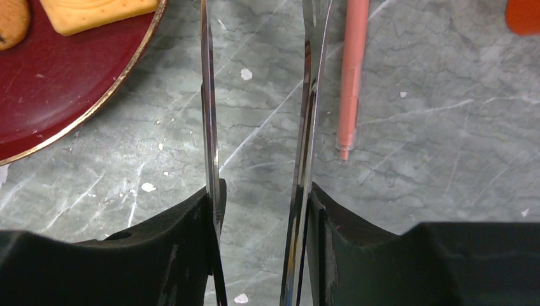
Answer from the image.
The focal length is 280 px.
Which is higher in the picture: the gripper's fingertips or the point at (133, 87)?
The point at (133, 87).

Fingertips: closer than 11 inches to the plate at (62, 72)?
Yep.

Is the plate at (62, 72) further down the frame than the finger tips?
Nope.

